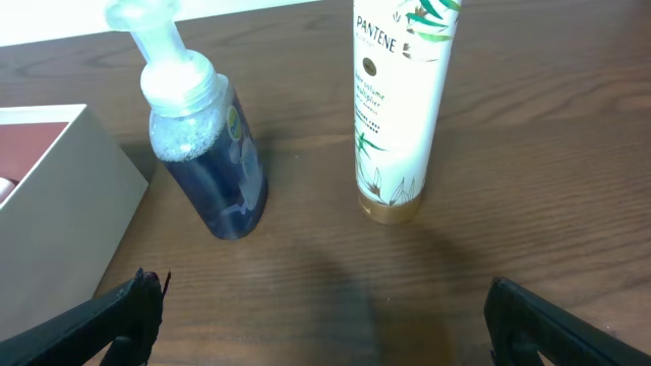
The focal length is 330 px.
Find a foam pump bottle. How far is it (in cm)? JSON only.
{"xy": [199, 135], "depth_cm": 18.9}
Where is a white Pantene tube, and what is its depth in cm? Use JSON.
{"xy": [403, 31], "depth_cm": 13.8}
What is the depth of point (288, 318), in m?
0.213
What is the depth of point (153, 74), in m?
0.175
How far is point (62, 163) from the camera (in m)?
0.217
